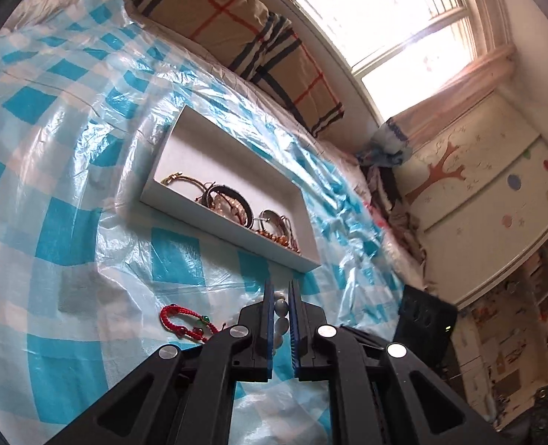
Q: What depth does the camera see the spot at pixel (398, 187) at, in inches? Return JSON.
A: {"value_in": 66.0}
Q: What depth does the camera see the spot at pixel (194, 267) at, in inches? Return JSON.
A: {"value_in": 8.3}
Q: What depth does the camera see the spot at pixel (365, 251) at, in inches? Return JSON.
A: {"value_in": 26.9}
